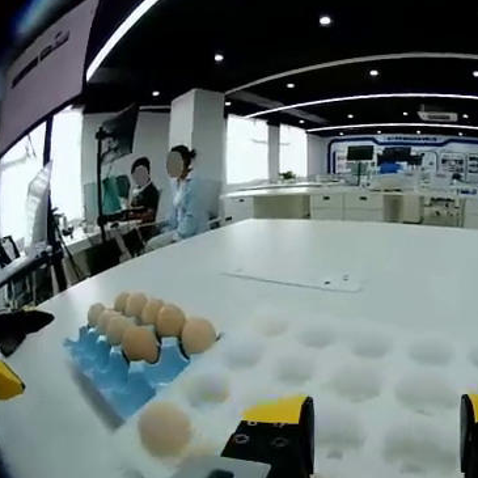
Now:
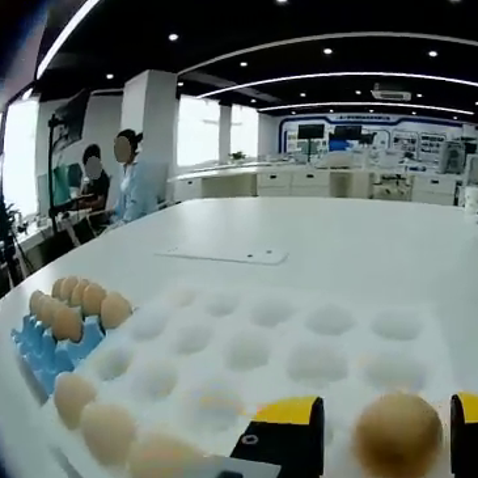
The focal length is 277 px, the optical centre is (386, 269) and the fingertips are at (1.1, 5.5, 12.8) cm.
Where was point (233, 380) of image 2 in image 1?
[346, 410]
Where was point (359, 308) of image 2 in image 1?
[453, 340]
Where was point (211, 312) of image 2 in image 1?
[306, 342]
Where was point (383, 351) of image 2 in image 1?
out of view
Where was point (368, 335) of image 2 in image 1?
[467, 367]
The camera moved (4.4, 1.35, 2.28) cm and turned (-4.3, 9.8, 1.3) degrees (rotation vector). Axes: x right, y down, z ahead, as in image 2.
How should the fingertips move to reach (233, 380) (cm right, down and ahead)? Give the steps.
Same point in image 1: (346, 410)
Lens distortion: too large to triangulate
Depth by eye ≈ 14.8 cm
Right of the camera ≈ -9.8 cm
Down from the camera ≈ 7.2 cm
Offset = (right, down, depth) − fingertips = (-9.8, 7.2, 14.8) − (1.1, 5.5, 12.8) = (-10.9, 1.7, 2.0) cm
Between the fingers? no
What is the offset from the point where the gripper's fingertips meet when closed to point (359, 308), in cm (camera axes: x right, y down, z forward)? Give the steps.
Same point in image 1: (453, 340)
Lens distortion: too large to triangulate
Depth by eye ≈ 24.1 cm
Right of the camera = (x − centre x) × depth / focal length = (359 − 386) × 24.1 / 277 = -2.3 cm
Down from the camera = (y − centre y) × depth / focal length = (308 − 269) × 24.1 / 277 = 3.4 cm
Offset = (right, down, depth) − fingertips = (-2.3, 3.4, 24.1) − (1.1, 5.5, 12.8) = (-3.4, -2.1, 11.3) cm
Between the fingers? no
